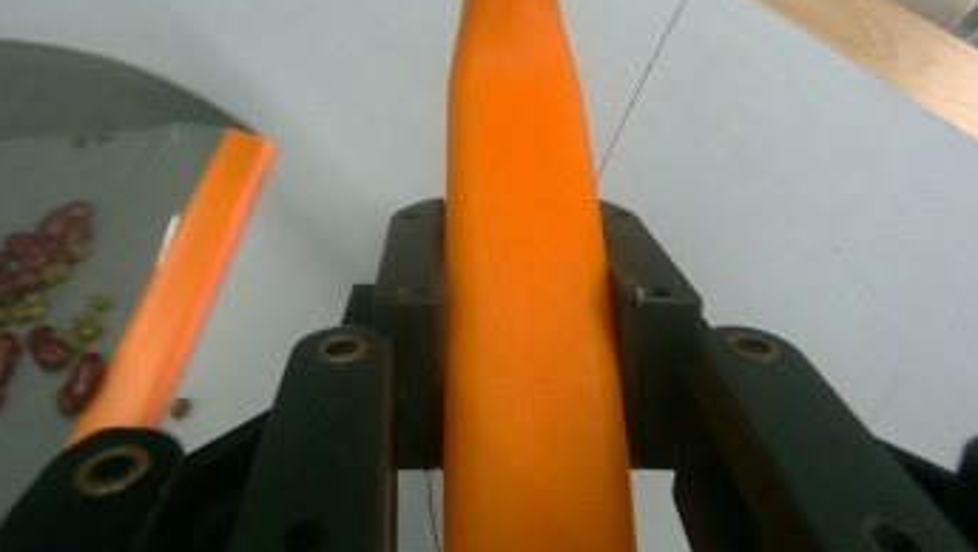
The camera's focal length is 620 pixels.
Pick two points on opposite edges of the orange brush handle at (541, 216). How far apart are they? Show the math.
True size ~ 2.2 cm
Opposite edges: (447, 216), (598, 216)
Apparent size = 598 - 447 = 151 px
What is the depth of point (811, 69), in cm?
26.7
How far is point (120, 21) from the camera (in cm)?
24.4
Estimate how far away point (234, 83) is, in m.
0.231
